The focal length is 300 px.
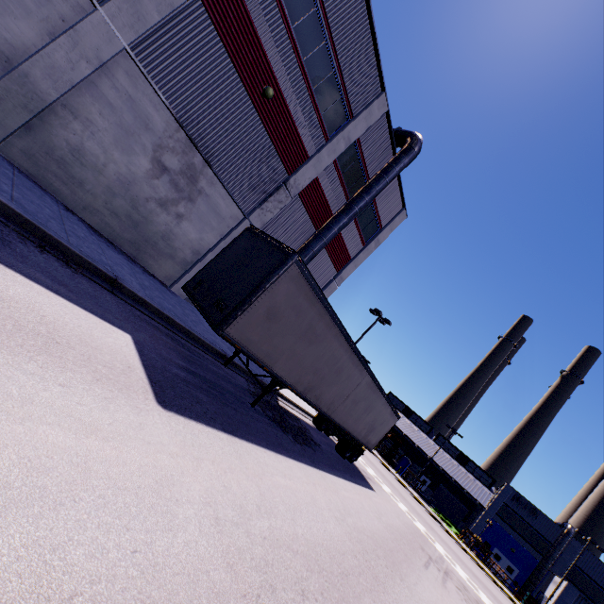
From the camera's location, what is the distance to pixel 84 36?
8.62m

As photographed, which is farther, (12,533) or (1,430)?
(1,430)

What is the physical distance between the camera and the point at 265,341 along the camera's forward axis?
850cm

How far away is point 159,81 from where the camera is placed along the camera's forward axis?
10.3 meters

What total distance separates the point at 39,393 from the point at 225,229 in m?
12.0

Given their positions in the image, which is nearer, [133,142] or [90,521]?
[90,521]

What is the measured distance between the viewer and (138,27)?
30.1ft

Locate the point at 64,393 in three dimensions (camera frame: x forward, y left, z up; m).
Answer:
(3.51, 2.76, -1.06)

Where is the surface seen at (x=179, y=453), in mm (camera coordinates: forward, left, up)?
(4398, 1780, -2206)

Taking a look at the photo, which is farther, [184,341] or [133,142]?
[133,142]

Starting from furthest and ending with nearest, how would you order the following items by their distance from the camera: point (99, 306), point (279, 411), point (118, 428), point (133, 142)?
point (279, 411)
point (133, 142)
point (99, 306)
point (118, 428)

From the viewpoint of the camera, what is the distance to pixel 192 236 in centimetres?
1356

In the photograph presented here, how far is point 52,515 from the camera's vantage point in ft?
7.68

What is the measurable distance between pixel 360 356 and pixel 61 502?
35.2 ft

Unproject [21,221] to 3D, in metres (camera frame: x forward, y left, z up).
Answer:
(6.31, 5.87, 1.69)

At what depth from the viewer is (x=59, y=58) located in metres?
8.54

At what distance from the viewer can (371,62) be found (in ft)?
48.6

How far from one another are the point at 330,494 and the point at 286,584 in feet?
17.9

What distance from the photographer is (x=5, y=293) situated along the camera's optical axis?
13.6 feet

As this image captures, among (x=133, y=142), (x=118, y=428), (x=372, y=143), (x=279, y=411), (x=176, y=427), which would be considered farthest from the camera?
(x=372, y=143)

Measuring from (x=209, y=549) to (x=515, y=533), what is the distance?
178ft

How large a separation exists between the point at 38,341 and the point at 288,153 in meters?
13.3

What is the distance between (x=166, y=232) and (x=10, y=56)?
6.30 meters
